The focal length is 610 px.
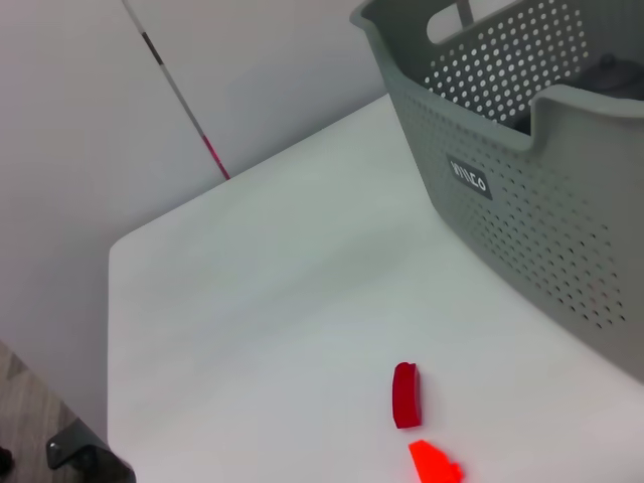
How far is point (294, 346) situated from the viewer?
1.663ft

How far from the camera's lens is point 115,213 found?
0.834m

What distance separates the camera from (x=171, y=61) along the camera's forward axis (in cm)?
76.4

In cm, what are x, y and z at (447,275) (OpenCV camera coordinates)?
(9.7, 2.5, 49.8)

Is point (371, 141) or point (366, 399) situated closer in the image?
point (366, 399)

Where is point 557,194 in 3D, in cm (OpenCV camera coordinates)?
(11.7, -2.5, 31.2)

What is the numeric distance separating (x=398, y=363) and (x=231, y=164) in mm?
492

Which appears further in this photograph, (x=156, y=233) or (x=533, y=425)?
(x=156, y=233)

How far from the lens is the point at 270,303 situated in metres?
0.569

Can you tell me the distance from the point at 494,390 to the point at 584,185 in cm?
16.2

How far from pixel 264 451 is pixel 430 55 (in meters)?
0.365

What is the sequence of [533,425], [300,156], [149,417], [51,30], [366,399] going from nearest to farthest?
[533,425]
[366,399]
[149,417]
[51,30]
[300,156]

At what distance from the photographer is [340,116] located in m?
0.871

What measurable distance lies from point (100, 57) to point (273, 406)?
1.633 ft

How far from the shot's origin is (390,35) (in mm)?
528

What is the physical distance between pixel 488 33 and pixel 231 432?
0.411m

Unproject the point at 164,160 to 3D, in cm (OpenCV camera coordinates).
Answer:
(-22.0, -11.3, 82.0)

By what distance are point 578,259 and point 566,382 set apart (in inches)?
3.55

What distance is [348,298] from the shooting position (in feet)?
1.732

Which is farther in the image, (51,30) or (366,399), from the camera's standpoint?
(51,30)

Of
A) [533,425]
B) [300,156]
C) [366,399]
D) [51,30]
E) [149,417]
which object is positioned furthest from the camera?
[300,156]

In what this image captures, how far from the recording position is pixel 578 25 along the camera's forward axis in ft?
1.886

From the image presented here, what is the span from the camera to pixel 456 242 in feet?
1.724
